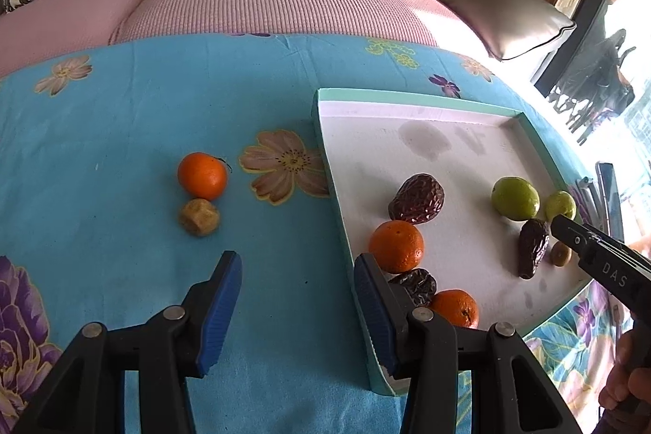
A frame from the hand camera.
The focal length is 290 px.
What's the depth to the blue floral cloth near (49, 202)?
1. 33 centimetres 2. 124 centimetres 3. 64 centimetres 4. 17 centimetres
4

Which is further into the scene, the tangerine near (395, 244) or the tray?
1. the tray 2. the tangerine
1

